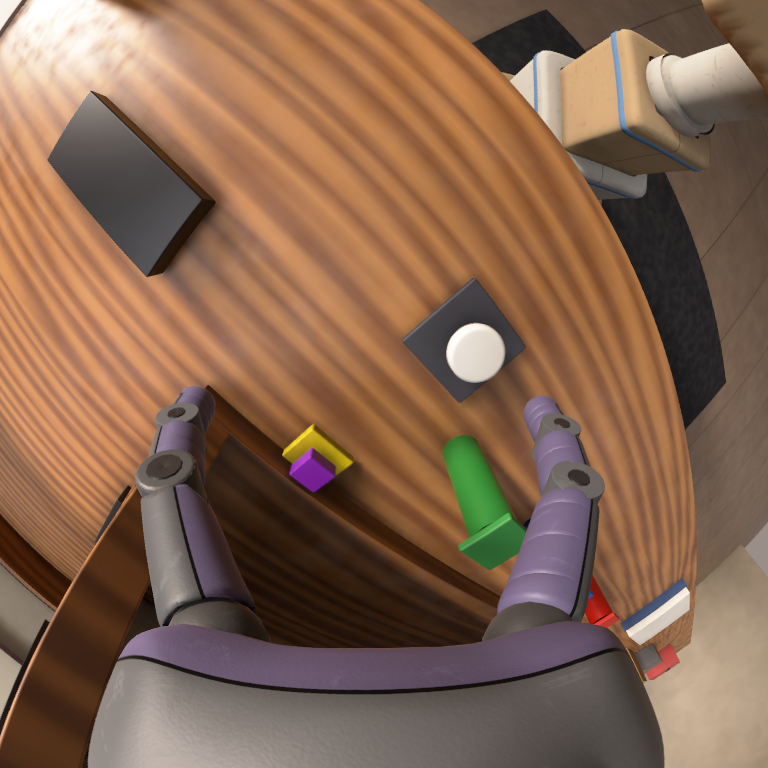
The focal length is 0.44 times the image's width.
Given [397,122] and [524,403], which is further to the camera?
[524,403]

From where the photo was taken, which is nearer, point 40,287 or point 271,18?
point 271,18

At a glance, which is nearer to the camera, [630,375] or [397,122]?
[397,122]

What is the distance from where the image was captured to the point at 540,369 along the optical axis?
1.106ft

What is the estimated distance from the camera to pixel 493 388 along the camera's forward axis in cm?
34.3

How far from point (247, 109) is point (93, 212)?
0.582 ft

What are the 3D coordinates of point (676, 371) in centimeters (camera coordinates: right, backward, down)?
(162.7, -140.2, -7.0)

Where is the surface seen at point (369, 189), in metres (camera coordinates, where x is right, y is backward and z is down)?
(-0.012, -0.260, -0.167)

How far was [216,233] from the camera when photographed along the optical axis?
0.265 m

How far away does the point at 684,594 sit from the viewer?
61.7 centimetres

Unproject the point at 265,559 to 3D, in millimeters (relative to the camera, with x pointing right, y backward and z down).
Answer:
(-154, -383, 228)

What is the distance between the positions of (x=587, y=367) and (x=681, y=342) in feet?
5.601

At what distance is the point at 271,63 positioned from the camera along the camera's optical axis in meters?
0.200

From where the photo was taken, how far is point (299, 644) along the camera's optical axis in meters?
0.501

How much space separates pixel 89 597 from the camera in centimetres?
10.6

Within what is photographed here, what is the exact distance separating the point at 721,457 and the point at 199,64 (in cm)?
351.1

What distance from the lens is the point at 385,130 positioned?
0.238 m

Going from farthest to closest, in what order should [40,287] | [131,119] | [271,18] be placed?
[40,287] → [131,119] → [271,18]

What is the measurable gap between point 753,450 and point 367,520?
12.877ft

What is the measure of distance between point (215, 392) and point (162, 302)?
0.110 metres

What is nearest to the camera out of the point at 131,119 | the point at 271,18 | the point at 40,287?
the point at 271,18

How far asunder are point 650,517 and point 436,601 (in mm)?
438

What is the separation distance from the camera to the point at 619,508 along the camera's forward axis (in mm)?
449
